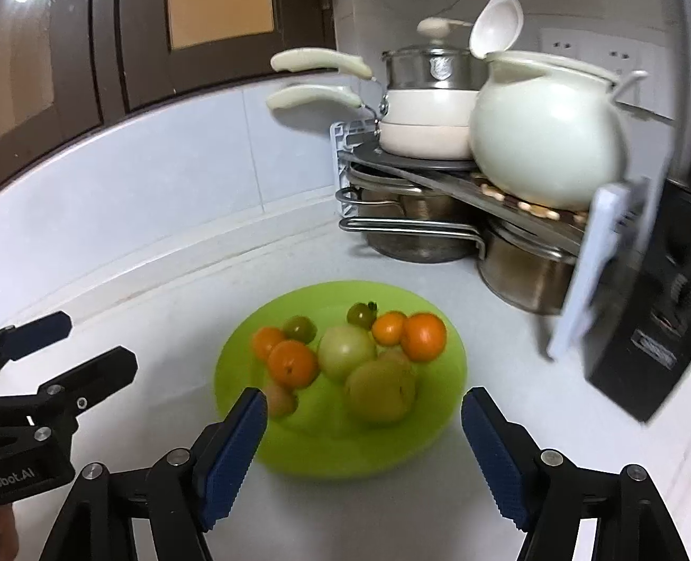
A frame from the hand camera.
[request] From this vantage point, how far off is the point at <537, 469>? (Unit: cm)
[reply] Approx. 6.1 cm.
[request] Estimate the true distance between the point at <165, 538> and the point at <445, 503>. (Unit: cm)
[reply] Approx. 19.3 cm.
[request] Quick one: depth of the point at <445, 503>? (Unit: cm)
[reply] Approx. 17.3 cm.
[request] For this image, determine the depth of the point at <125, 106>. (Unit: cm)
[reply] Approx. 35.5 cm.
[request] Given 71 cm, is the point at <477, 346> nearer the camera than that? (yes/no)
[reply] Yes.
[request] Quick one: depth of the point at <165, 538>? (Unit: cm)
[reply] Approx. 4.1 cm.
